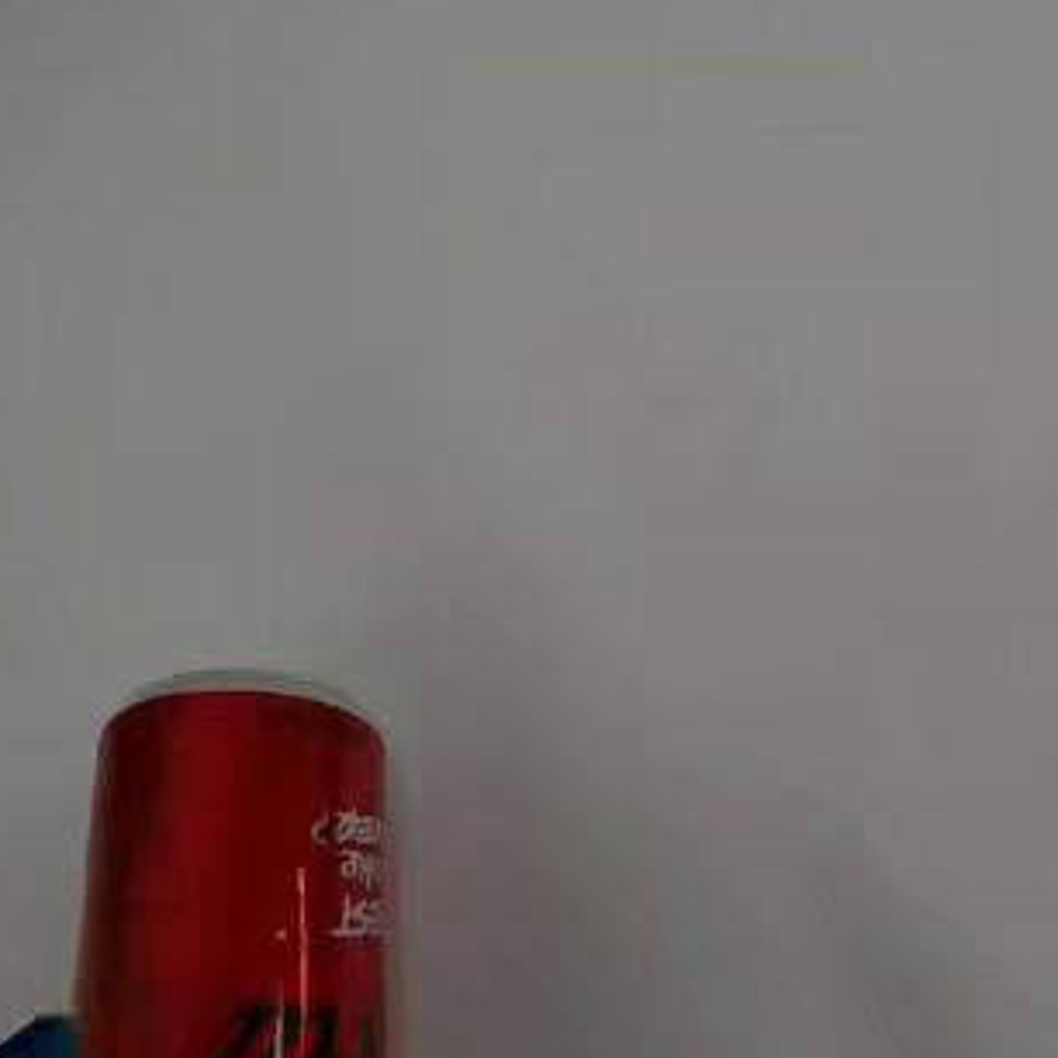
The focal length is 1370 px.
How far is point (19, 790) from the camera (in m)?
0.283
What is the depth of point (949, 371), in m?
0.310
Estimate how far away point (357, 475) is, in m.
0.310
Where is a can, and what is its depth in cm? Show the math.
Location: (233, 1011)
Opposite edges: (74, 1006), (385, 1006)
Apparent size = 385 - 74 = 311 px
True size ≈ 5.0 cm
Depth = focal length × true size / apparent size = 1370 × 5.0 / 311 = 22.0 cm
